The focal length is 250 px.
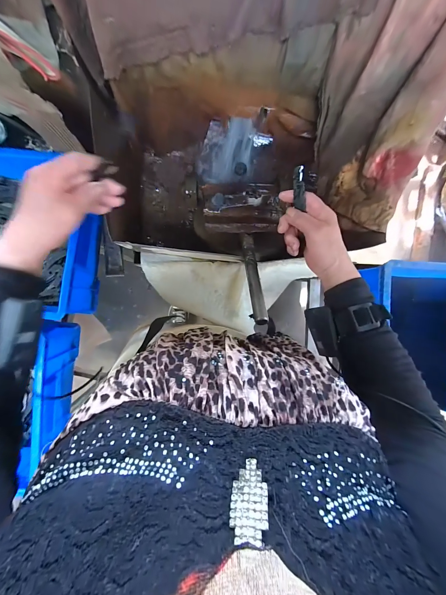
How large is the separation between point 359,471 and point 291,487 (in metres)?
0.061

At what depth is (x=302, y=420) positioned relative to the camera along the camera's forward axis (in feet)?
0.623

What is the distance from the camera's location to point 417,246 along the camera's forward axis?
131.9cm

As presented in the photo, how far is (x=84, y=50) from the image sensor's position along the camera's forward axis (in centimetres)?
34.4

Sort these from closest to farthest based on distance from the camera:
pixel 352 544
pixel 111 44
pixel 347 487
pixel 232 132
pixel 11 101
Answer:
1. pixel 352 544
2. pixel 347 487
3. pixel 111 44
4. pixel 11 101
5. pixel 232 132

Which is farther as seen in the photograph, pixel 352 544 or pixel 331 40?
pixel 331 40

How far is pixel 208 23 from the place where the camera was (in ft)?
0.900

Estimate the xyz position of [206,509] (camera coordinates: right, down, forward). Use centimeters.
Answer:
(-1.0, 12.3, 14.3)

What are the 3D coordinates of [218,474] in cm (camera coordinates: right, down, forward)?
(-0.3, 11.5, 16.2)

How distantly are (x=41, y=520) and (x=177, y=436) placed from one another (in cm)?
8.0

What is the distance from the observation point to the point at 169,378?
0.194 m

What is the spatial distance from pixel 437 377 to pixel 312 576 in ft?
2.708

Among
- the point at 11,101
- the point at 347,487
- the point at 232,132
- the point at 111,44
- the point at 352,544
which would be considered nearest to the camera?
the point at 352,544

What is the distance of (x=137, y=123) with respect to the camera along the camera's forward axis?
423 millimetres

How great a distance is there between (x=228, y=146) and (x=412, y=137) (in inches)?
11.39

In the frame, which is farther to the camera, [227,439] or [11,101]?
[11,101]

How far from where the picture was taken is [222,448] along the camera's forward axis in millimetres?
173

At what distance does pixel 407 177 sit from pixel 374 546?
0.491 meters

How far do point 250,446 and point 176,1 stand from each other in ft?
1.416

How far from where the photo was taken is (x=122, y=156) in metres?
0.492

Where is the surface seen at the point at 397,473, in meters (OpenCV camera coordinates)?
(0.156, 0.157, 0.220)

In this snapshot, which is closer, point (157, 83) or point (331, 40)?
point (331, 40)

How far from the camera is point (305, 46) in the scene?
11.98 inches
